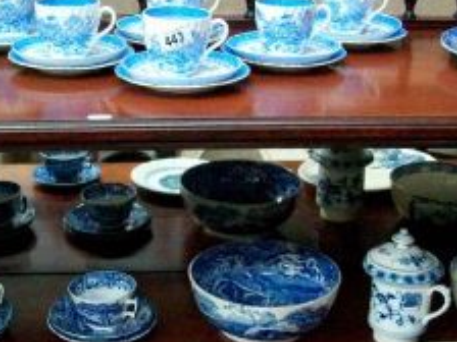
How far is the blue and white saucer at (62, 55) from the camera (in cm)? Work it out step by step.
Edges: (7, 53), (130, 51)
Physical span ~ 10.3 cm
Span in pixels = sqrt((130 - 7)**2 + (53 - 51)**2) = 123 px
Focal length ~ 880 px
Depth = focal length * physical span / span in pixels = 880 * 10.3 / 123 = 73.7 cm
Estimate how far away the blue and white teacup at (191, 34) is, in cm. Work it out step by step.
Edges: (143, 35), (228, 35)
Physical span ~ 6.7 cm
Span in pixels = 228 - 143 = 85 px
Depth = focal length * physical span / span in pixels = 880 * 6.7 / 85 = 69.4 cm
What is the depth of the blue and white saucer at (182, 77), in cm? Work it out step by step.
Edges: (114, 74), (250, 72)
Physical span ~ 10.8 cm
Span in pixels = sqrt((250 - 114)**2 + (74 - 72)**2) = 136 px
Depth = focal length * physical span / span in pixels = 880 * 10.8 / 136 = 69.9 cm
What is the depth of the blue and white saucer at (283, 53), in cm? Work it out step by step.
Edges: (224, 46), (347, 55)
Physical span ~ 10.5 cm
Span in pixels = sqrt((347 - 224)**2 + (55 - 46)**2) = 123 px
Depth = focal length * physical span / span in pixels = 880 * 10.5 / 123 = 75.1 cm
